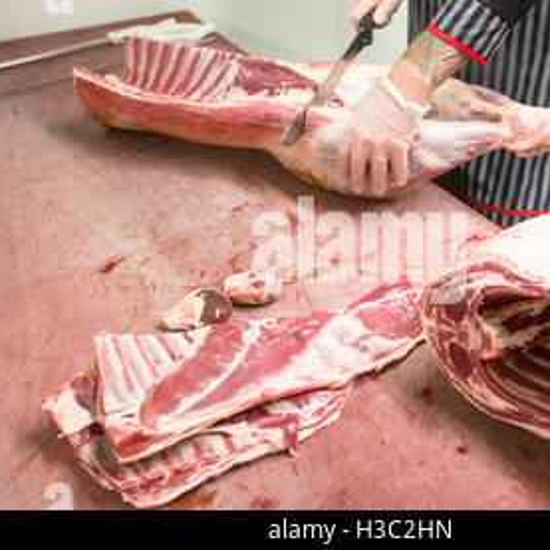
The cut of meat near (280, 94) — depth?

5.6 ft

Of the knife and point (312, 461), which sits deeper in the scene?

The knife

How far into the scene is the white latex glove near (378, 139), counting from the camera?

4.9 ft

